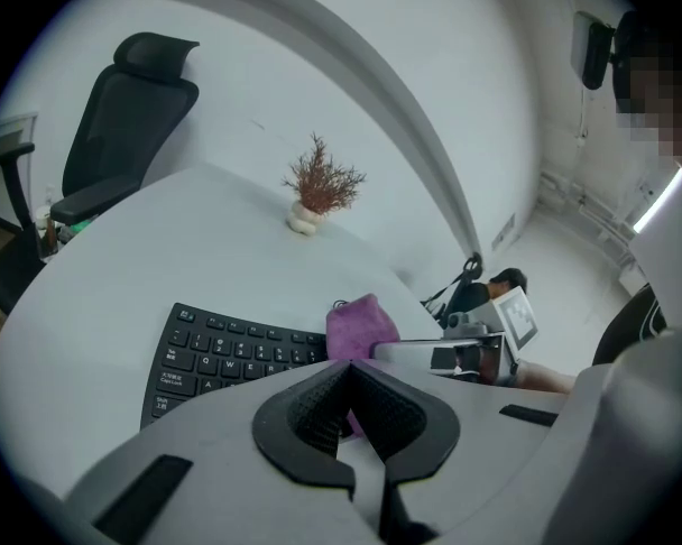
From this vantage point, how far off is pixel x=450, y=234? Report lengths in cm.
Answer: ~155.9 centimetres
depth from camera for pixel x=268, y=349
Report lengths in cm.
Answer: ~15.0 centimetres
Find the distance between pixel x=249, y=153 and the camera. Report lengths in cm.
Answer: ~58.4 centimetres
